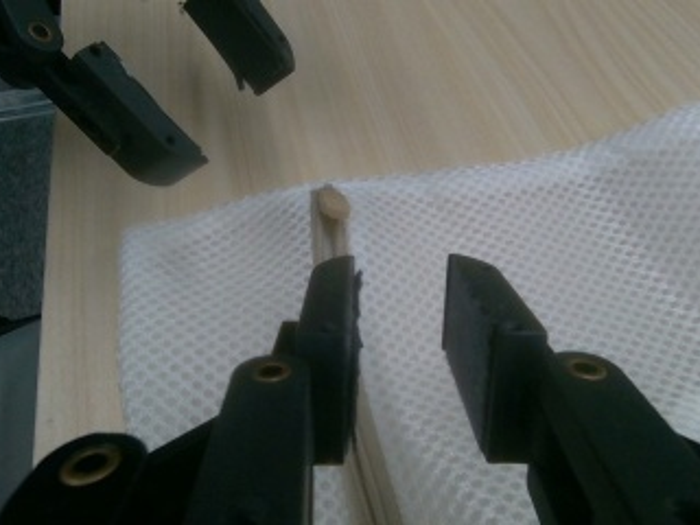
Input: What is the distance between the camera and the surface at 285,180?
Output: approx. 19.6 centimetres
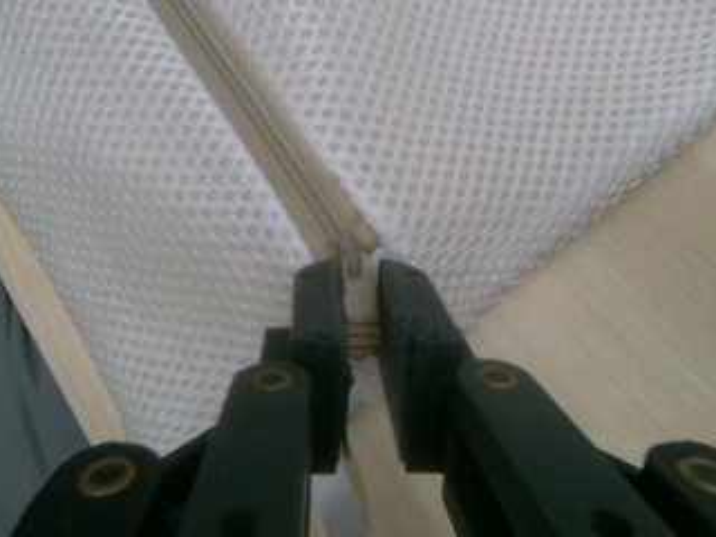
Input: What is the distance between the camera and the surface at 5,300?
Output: approx. 22.4 centimetres
